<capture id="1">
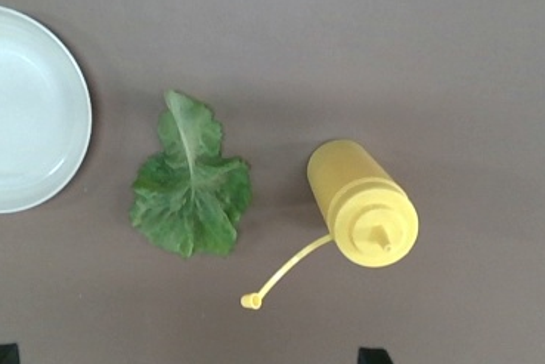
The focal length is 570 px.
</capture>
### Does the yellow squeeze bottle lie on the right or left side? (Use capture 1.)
Right.

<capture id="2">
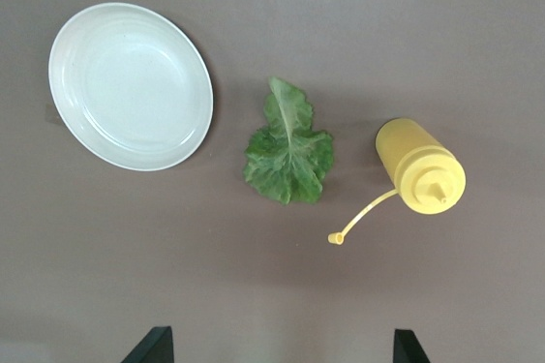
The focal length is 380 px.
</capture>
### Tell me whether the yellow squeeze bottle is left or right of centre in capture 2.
Right.

